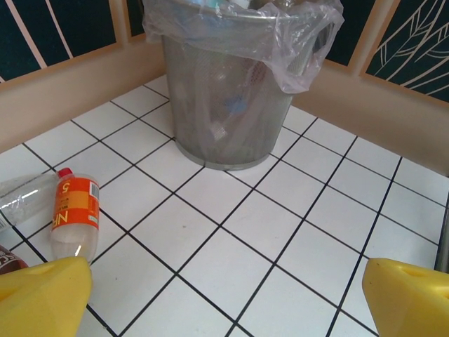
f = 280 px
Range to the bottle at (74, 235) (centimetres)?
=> Approx. 35.2 cm.
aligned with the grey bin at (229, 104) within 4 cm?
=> Yes.
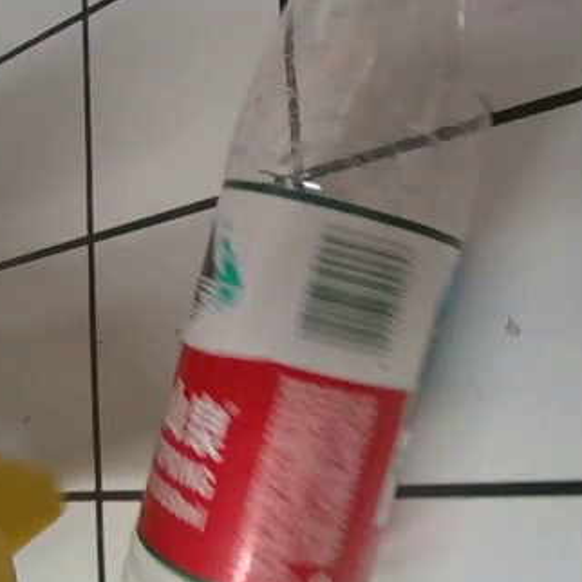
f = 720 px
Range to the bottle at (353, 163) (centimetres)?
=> Approx. 16.6 cm.
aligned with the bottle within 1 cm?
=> No.
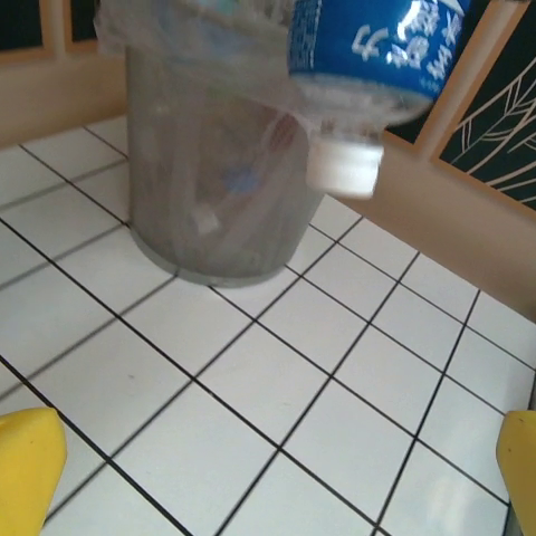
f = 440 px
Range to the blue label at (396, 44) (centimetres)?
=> Approx. 15.1 cm.
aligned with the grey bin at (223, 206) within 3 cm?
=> No.
